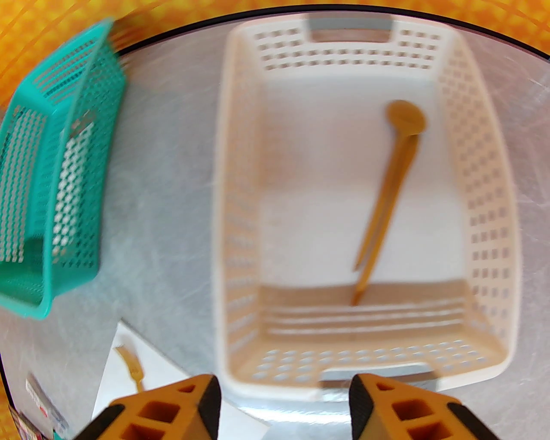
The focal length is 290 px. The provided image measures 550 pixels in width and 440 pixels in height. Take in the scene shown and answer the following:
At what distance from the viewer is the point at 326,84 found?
26.3 cm

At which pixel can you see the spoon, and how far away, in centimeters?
(387, 209), 24.1 centimeters

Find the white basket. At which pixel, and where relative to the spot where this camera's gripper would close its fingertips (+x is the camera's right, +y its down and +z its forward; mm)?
(477, 215), offset (164, -66, 106)

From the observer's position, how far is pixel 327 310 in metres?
0.243

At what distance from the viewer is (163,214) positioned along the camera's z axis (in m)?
0.283

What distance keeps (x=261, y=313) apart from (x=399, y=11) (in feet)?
1.375

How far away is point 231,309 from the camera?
19.4cm

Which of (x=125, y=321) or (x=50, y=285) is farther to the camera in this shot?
(x=125, y=321)

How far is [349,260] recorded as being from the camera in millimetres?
245

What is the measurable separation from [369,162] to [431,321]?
15.7 centimetres

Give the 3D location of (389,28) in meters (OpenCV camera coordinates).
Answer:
(0.100, -0.185, 0.190)

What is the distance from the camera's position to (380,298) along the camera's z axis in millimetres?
237

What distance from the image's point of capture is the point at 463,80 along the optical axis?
0.603 feet

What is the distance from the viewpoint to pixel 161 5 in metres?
0.272

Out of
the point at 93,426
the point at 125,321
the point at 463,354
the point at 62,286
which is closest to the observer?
the point at 93,426

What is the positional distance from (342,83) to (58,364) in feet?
1.741

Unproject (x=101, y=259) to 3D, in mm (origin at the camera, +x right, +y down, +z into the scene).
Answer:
(-209, 28, 293)

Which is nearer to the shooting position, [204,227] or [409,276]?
[409,276]

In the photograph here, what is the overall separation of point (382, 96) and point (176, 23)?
12.46 inches
